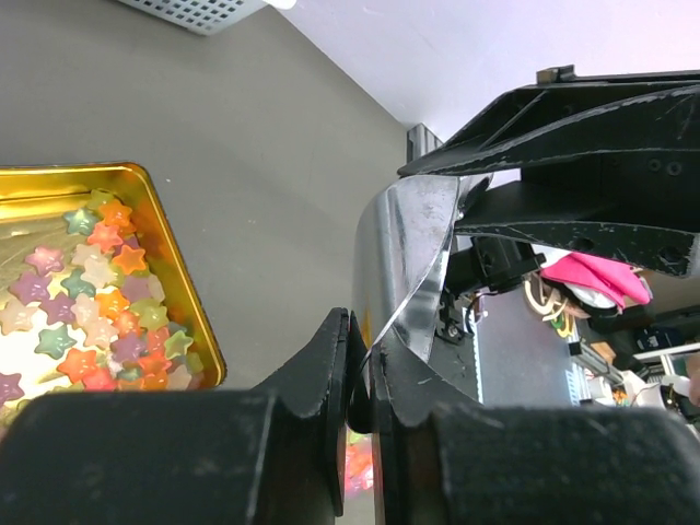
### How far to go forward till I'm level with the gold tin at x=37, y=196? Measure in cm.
14 cm.

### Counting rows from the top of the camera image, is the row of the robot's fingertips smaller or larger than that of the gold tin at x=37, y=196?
Larger.

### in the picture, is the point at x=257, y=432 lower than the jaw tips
Yes.

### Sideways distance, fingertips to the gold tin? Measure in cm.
Left 22 cm.

